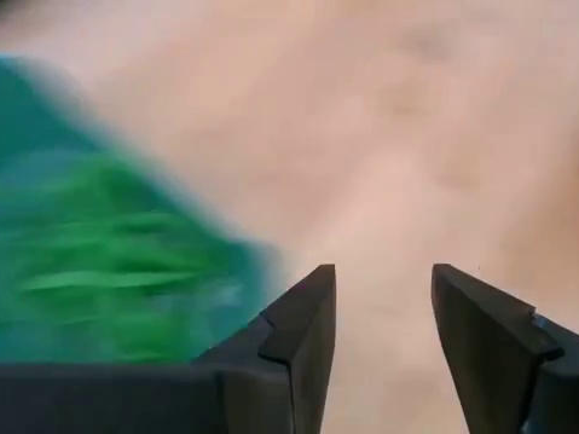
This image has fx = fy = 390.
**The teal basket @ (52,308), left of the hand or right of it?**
Left, as far as I can tell.

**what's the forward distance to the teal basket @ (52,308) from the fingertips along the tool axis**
Still 5.3 cm.

